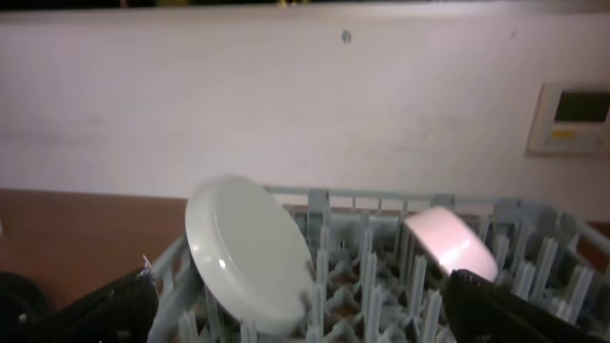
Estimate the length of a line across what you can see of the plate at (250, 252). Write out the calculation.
Physical size ≈ 16.2 cm
Edges: (200, 186), (299, 319)
Apparent size = sqrt((299 - 200)^2 + (319 - 186)^2) = 166 px
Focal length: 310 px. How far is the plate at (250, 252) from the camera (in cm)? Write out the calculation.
Depth = focal length * physical size / apparent size = 310 * 16.2 / 166 = 30.3 cm
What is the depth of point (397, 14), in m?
0.530
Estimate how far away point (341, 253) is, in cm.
47.1
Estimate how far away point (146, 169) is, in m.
0.678
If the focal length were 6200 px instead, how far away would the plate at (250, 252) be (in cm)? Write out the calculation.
Depth = focal length * physical size / apparent size = 6200 * 16.2 / 166 = 605.1 cm
